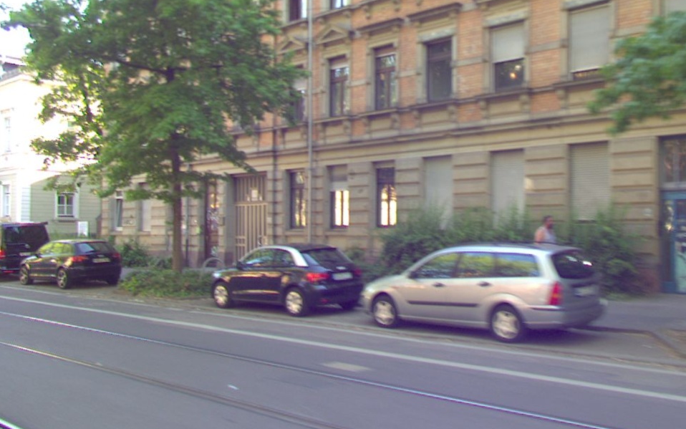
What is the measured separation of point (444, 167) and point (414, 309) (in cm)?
892

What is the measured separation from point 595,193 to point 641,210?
1.34 m

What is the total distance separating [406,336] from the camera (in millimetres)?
12149

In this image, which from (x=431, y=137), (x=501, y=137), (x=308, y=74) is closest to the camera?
(x=501, y=137)

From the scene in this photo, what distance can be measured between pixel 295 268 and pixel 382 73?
9.49 meters

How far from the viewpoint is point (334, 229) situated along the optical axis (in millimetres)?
23436

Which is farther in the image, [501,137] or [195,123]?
[501,137]

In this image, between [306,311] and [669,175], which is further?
[669,175]

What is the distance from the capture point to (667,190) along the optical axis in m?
16.0

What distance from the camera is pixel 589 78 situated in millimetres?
17270

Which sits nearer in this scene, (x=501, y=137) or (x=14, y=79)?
(x=501, y=137)

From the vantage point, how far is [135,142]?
57.2ft

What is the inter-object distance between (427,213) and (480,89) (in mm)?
3791

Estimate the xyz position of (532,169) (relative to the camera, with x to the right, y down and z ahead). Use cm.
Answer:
(486, -113, 1804)

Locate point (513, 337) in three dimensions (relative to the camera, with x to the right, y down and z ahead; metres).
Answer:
(2.58, 1.80, 10.64)

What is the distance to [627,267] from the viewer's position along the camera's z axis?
14949mm

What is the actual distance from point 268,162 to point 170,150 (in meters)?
6.34

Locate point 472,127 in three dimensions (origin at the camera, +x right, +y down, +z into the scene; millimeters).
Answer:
(3567, -2328, 19372)

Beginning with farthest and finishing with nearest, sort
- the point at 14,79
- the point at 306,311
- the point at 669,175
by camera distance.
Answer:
the point at 14,79, the point at 669,175, the point at 306,311

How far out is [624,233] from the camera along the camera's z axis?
15.5 meters

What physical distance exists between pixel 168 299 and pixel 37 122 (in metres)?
27.3

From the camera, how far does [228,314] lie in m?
15.8

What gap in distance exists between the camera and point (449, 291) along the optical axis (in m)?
11.6
